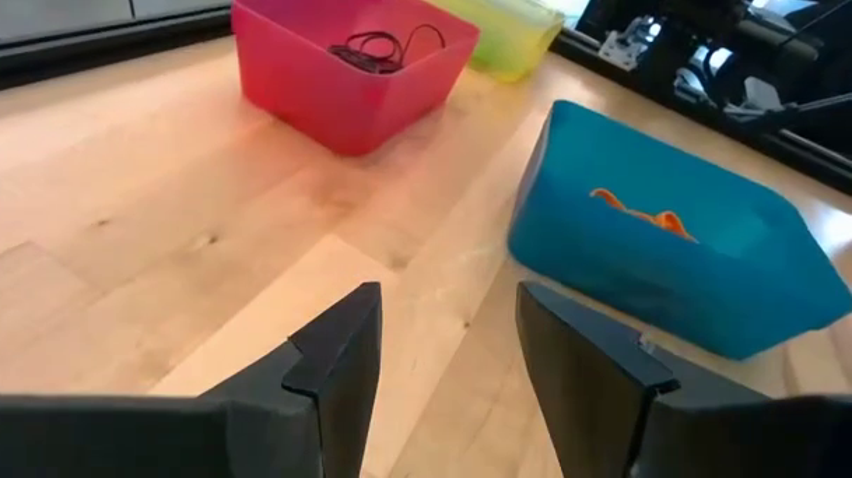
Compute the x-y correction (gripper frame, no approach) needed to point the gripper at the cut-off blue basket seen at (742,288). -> 17.1 centimetres to the right / 5.7 centimetres down
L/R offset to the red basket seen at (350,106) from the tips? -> 4.7 centimetres to the left
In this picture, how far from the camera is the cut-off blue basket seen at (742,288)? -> around 24.3 centimetres
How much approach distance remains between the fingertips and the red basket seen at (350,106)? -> around 20.0 centimetres
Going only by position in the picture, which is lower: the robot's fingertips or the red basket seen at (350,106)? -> the robot's fingertips
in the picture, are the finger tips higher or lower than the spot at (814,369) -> higher
